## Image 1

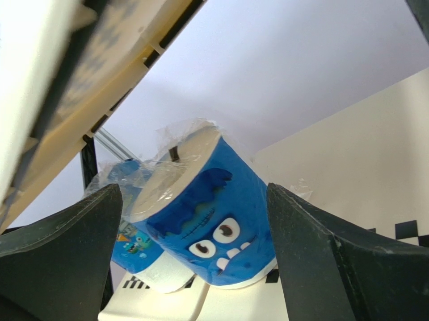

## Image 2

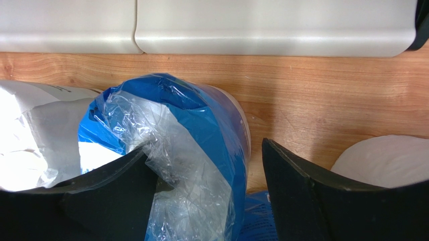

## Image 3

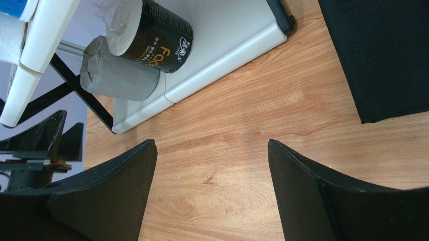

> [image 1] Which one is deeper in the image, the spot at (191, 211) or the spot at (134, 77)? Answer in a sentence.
My answer is the spot at (134, 77).
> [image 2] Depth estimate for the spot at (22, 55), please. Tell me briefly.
Maybe 26.1 cm.
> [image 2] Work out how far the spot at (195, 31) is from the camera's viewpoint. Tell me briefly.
Roughly 19.2 cm.
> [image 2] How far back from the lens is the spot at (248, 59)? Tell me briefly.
Roughly 21.2 cm.
